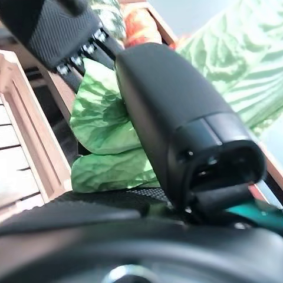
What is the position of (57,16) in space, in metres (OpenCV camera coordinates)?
(-0.094, -0.140, 0.193)

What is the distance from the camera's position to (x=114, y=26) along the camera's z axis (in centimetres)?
37.2

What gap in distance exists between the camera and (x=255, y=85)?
9.7 centimetres

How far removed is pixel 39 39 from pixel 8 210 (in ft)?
1.271

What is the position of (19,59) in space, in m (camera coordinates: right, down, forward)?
(-0.367, -0.249, 0.519)

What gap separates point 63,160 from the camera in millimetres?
410

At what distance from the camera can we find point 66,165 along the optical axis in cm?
40.5

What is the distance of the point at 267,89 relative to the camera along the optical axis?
9.8cm

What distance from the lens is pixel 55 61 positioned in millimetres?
202

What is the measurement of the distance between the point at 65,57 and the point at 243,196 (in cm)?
21.8

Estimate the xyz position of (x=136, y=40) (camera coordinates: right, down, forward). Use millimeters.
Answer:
(-15, -271, 474)

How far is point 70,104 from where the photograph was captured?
0.404 meters

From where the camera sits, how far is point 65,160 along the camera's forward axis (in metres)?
0.412

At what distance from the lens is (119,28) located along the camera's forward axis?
38.5 cm
